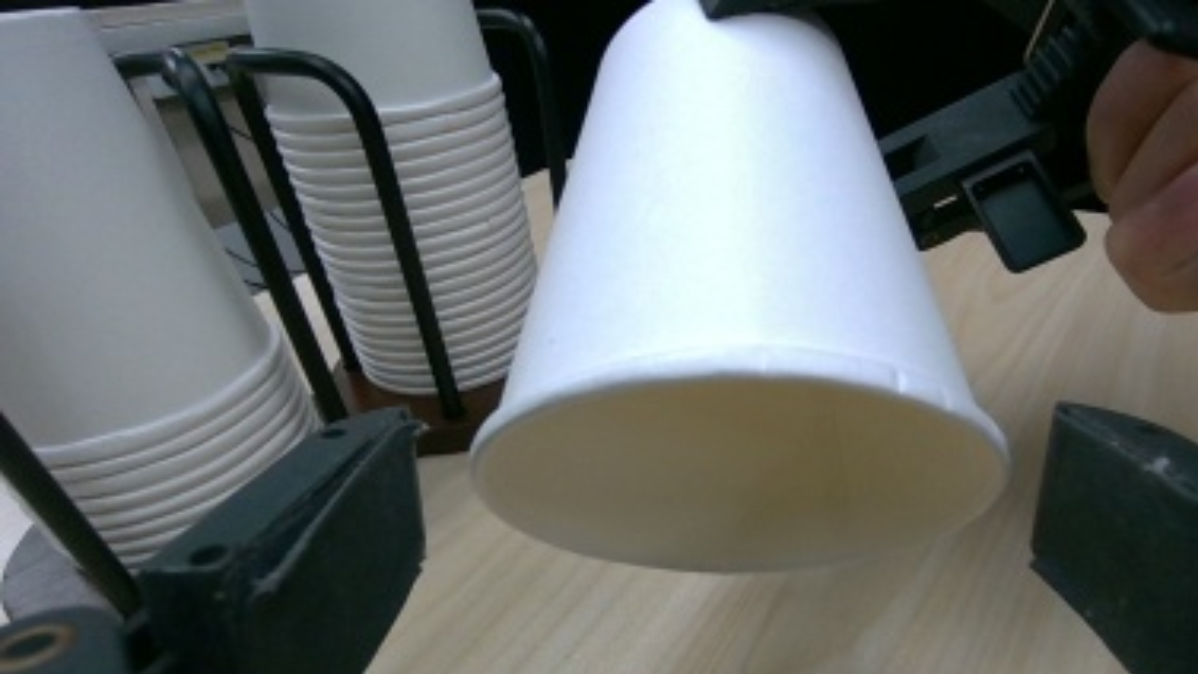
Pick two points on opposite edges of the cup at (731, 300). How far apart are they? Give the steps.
Physical size ≈ 6.0 cm
Edges: (551, 240), (963, 378)
Apparent size = sqrt((963 - 551)^2 + (378 - 240)^2) = 434 px
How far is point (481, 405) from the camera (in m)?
0.24
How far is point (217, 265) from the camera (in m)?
0.18
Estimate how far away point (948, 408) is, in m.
0.08
